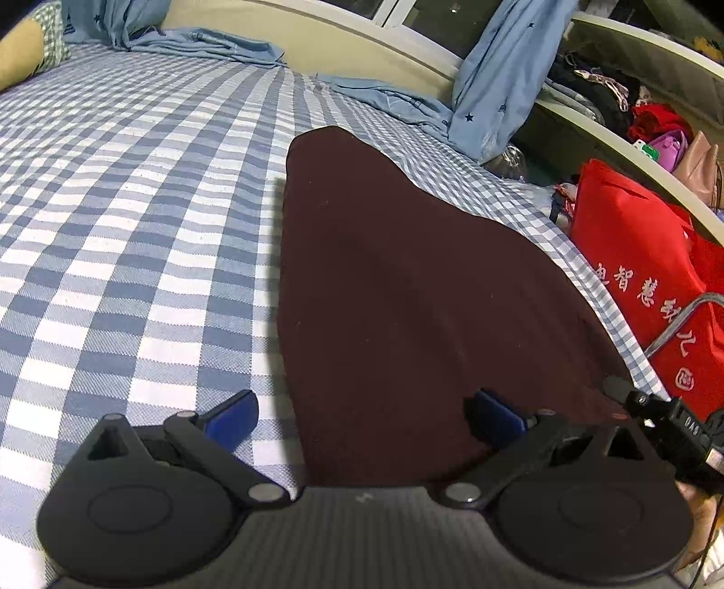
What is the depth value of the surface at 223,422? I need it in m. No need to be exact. 0.11 meters.
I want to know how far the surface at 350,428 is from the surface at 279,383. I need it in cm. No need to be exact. 5 centimeters.
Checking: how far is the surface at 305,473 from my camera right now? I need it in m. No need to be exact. 0.13 meters.
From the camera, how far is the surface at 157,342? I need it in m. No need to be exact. 0.15 meters.
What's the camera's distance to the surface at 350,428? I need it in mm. 138 millimeters.
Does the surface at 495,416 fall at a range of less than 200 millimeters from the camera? Yep.
